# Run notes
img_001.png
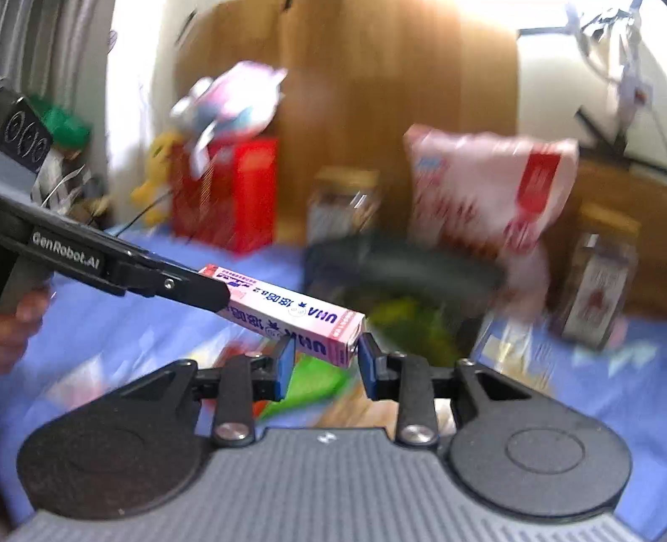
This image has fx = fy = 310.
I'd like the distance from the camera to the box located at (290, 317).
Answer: 0.149 meters
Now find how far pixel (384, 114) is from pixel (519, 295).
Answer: 0.324 meters
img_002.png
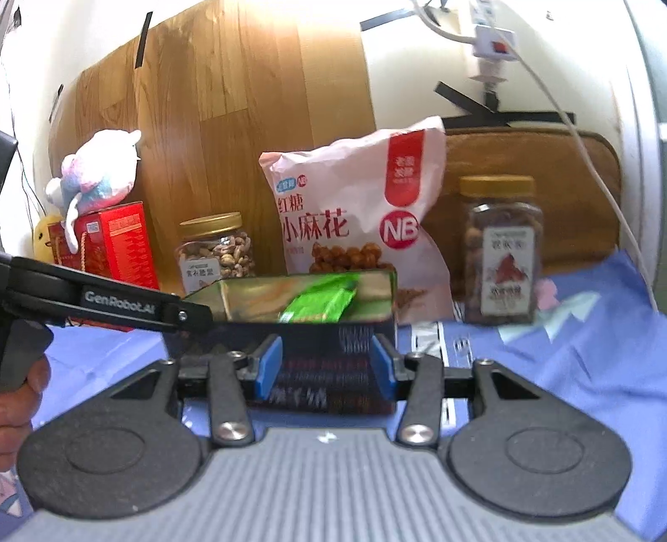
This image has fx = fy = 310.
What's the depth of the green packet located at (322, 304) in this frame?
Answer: 0.292 meters
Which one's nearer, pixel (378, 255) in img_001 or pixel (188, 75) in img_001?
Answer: Pixel (378, 255) in img_001
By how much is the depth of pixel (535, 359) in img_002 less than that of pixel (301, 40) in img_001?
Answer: 0.213 meters
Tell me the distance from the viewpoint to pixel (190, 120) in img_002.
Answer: 0.421 meters
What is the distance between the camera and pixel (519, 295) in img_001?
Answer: 0.346 meters
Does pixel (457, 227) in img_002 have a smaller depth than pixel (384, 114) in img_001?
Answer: Yes
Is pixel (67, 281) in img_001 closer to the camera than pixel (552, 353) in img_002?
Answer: No
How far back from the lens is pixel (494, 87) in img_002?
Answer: 0.328 meters
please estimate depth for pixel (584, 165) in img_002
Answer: 0.319 meters
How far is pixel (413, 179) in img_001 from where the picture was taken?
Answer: 0.409 meters
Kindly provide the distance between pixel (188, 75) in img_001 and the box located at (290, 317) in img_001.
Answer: 0.737 meters
